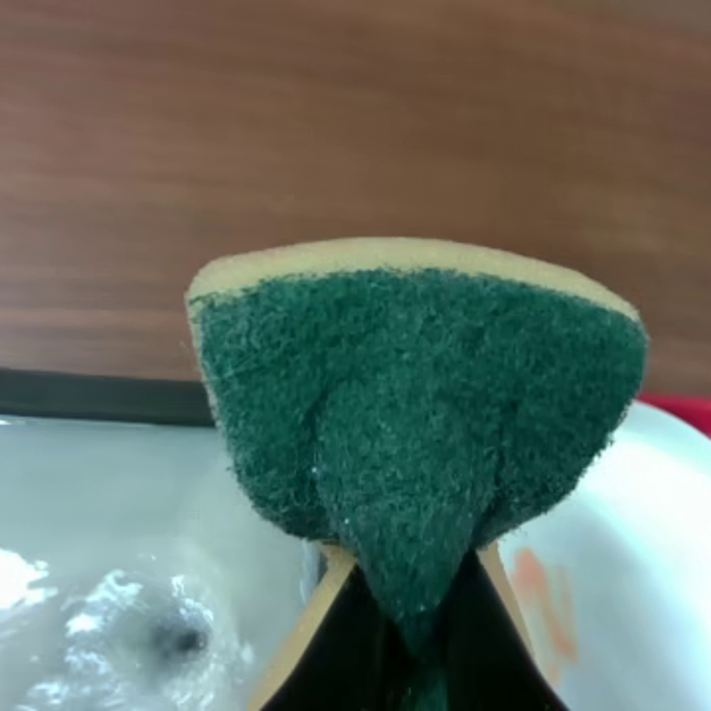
up/down move to align with the white plate near [660, 632] (tool frame) ... 16 cm down
the green scouring sponge relative offset (hand frame) ... 0 cm right, then 4 cm up, then 1 cm back
range to the white plate near [660, 632] ... 28 cm
the white plate near [660, 632] sideways distance from gripper ... 11 cm right
